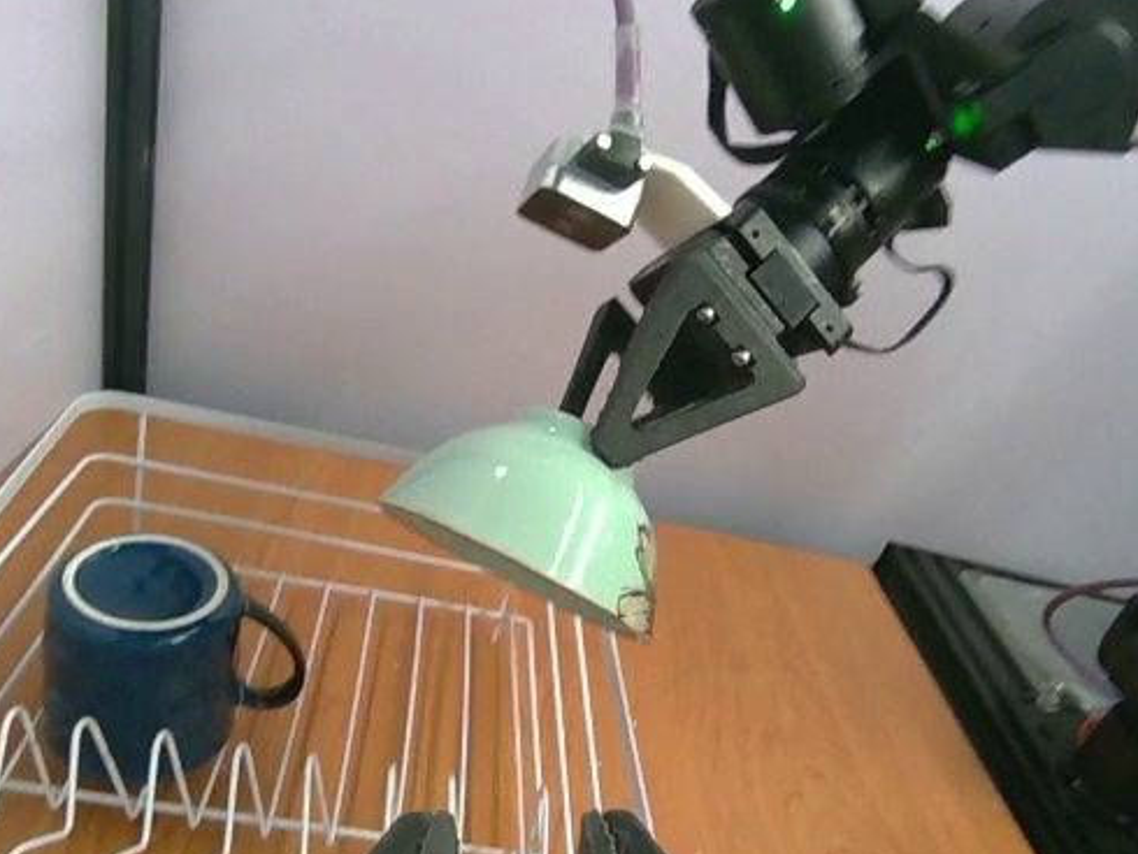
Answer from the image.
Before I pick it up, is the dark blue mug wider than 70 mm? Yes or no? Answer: Yes
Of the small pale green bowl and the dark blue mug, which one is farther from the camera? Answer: dark blue mug
